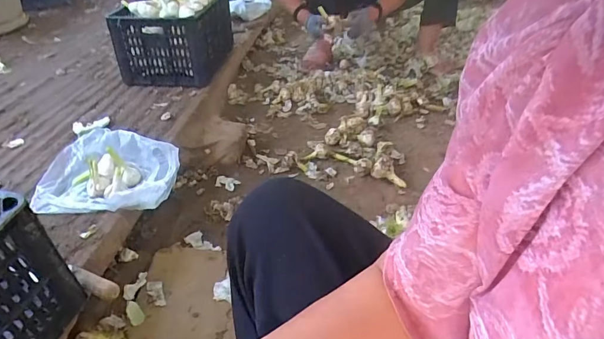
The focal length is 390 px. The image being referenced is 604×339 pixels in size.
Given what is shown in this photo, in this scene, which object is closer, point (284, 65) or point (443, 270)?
point (443, 270)

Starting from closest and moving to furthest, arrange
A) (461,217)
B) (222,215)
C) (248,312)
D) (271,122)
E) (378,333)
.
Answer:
(461,217), (378,333), (248,312), (222,215), (271,122)

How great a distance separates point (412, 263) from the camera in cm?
28.3

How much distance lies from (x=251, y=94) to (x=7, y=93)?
79.6 cm

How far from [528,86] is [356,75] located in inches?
50.92

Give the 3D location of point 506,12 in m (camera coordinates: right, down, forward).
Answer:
(0.113, -0.087, 0.222)

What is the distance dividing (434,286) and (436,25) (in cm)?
158.2

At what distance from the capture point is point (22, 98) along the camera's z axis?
3.849 feet

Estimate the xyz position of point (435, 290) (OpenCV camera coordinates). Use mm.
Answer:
(91, 83, 271)

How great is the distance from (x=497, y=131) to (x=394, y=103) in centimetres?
110.9

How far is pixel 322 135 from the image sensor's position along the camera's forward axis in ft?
3.888

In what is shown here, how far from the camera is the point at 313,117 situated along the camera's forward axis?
4.125ft

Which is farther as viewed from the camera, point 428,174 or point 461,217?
point 428,174

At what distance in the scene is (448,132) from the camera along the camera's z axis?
1217mm

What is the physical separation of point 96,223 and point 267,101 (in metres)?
0.746

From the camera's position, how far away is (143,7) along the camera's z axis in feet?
3.957

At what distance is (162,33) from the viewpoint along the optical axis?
117.0 cm

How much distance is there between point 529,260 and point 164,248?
77.8 cm

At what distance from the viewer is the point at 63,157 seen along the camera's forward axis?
0.851m

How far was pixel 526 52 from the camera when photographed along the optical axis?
0.658 feet

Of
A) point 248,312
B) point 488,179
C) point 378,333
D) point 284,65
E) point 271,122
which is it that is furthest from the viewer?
point 284,65

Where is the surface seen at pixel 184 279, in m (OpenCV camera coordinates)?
(-0.240, 0.225, 0.782)
